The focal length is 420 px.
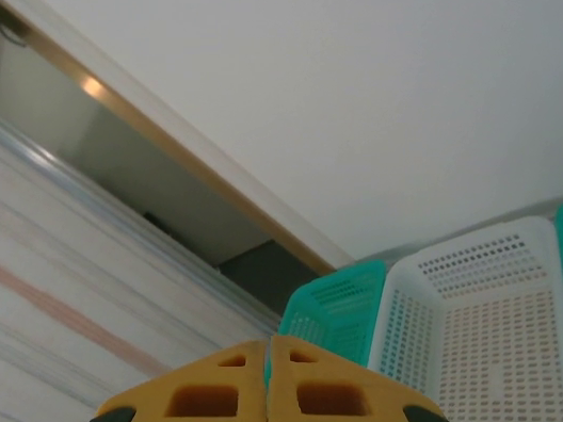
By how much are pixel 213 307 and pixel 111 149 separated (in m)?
2.654

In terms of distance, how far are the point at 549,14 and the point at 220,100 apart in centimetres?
48.0

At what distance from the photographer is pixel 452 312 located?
693 mm

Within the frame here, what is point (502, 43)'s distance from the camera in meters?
0.502

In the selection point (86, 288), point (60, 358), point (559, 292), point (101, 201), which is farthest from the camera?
point (101, 201)

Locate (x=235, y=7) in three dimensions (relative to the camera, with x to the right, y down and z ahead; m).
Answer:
(-0.066, -0.288, 0.586)

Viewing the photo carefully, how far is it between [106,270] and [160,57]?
0.485 m

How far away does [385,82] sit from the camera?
59.2 centimetres

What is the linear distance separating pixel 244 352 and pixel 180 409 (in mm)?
18

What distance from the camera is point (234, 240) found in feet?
12.314

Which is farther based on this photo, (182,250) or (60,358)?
(182,250)

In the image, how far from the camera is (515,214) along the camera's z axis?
0.692 metres

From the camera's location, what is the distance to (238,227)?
3.604 m

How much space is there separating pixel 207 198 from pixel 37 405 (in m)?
2.721

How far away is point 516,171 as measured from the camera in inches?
24.76

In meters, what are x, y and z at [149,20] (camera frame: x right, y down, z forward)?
(-0.209, -0.302, 0.651)

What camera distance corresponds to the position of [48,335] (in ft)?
2.653

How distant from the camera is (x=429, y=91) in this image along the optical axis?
0.579m

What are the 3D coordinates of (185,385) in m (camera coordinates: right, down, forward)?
(-0.016, 0.030, 0.071)

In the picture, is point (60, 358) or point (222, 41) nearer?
point (222, 41)

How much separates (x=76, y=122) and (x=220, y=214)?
4.408 ft

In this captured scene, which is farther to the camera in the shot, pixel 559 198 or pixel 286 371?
pixel 559 198

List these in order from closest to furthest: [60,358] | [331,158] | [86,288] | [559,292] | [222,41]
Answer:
1. [559,292]
2. [222,41]
3. [331,158]
4. [60,358]
5. [86,288]
